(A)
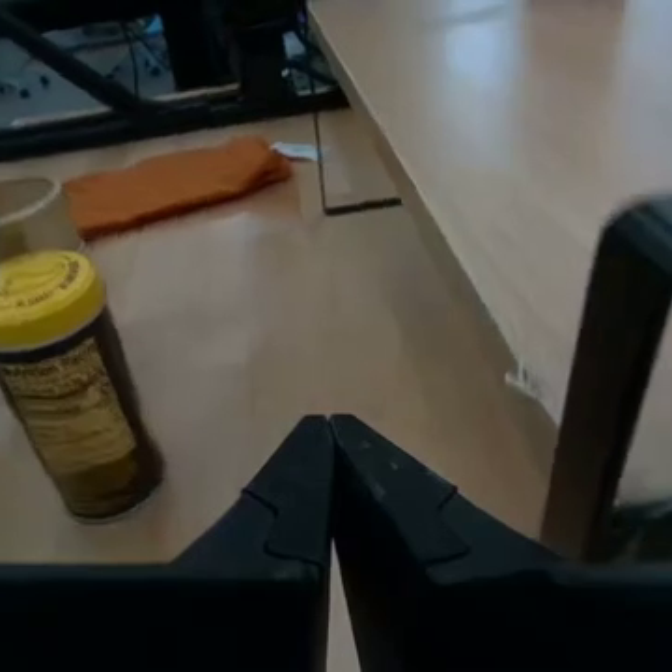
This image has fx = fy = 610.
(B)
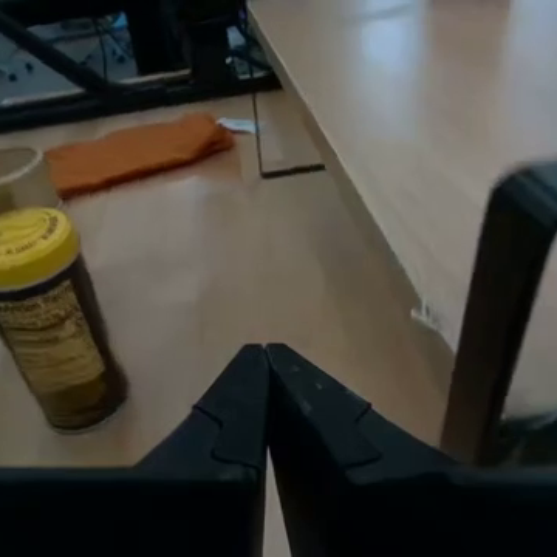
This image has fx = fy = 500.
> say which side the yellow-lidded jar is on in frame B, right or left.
Left.
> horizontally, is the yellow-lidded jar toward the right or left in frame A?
Left.
